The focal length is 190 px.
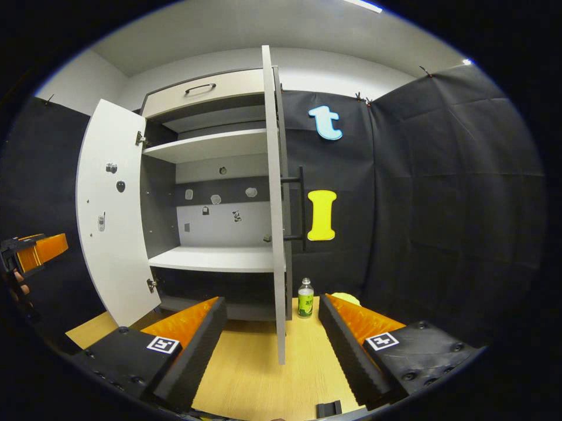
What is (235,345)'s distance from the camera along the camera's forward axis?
468mm

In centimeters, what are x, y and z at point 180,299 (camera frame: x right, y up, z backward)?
(-39.0, -39.6, -57.8)

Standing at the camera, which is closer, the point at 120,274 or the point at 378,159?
the point at 120,274

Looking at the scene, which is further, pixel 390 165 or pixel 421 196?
pixel 390 165

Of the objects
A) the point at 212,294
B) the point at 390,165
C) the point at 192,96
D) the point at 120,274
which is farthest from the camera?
the point at 390,165

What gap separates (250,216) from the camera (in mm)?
779

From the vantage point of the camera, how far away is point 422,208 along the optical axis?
705 mm

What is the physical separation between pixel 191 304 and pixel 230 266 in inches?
11.19

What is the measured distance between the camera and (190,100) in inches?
18.53

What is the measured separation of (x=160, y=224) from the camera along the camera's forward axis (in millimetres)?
634

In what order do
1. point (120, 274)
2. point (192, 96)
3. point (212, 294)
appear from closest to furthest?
point (120, 274) < point (192, 96) < point (212, 294)

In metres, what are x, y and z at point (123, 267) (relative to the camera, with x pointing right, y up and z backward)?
(-0.476, -0.195, -0.395)

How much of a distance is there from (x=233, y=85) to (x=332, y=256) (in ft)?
3.24

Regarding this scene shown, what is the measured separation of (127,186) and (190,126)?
1.409 ft

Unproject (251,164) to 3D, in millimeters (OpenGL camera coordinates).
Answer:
(-123, 223, -761)

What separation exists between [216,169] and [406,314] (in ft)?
4.25

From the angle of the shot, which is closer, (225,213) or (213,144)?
(213,144)

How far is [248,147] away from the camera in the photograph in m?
0.65

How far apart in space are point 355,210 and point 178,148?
2.935 feet

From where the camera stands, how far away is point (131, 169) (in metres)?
0.45

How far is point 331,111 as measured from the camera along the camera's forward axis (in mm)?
950

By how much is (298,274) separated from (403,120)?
1.11 meters

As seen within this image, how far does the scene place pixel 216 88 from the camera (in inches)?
18.57
